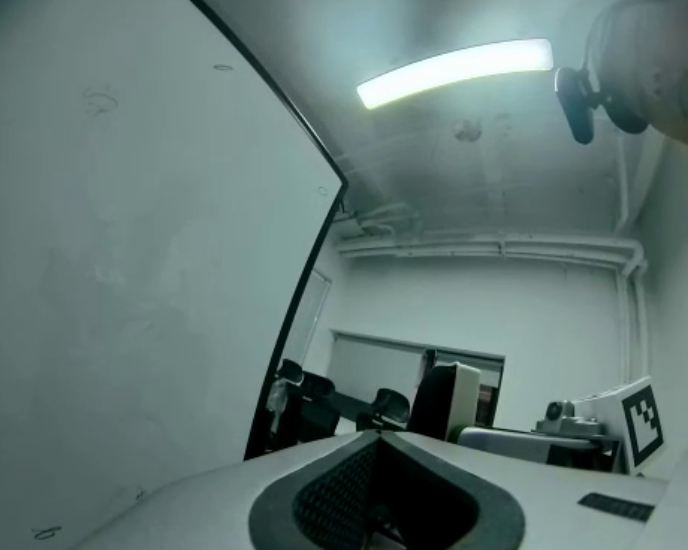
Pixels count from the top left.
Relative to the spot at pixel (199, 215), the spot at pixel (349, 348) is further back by 247.6 cm.
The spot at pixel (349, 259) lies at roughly 331.3 cm from the camera.
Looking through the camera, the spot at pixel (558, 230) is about 155.5 cm away.
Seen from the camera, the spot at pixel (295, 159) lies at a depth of 45.7 cm.
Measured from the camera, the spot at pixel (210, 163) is 32.3 cm away.
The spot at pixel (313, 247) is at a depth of 50.3 cm.
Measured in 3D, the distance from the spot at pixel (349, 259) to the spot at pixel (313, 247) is 281.9 cm.
